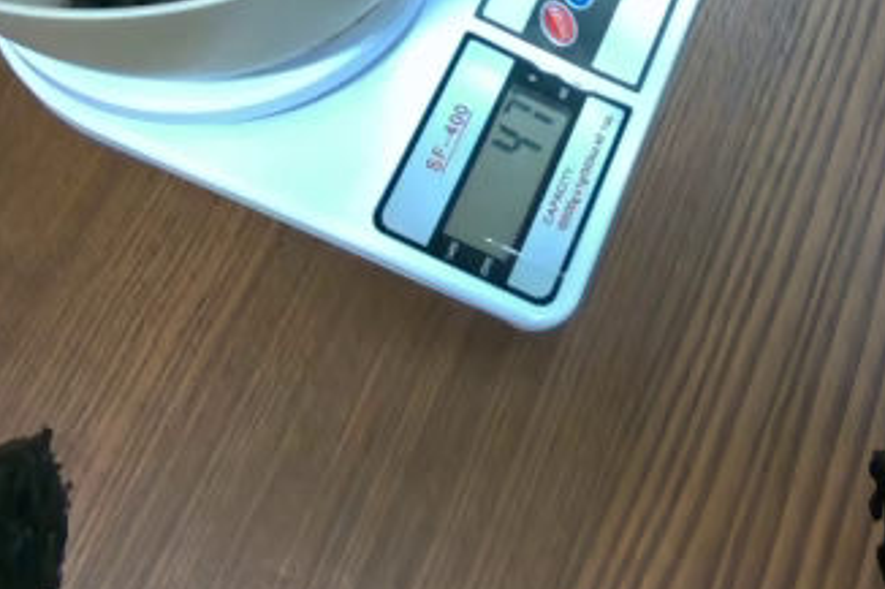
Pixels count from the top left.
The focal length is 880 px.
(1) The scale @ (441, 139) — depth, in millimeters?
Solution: 257 mm.
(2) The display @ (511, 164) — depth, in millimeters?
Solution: 258 mm.
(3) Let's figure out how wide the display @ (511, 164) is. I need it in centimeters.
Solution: 2.0 cm.
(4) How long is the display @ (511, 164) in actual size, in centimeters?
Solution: 5.1 cm.
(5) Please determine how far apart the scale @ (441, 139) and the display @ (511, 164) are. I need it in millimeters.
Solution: 22 mm.
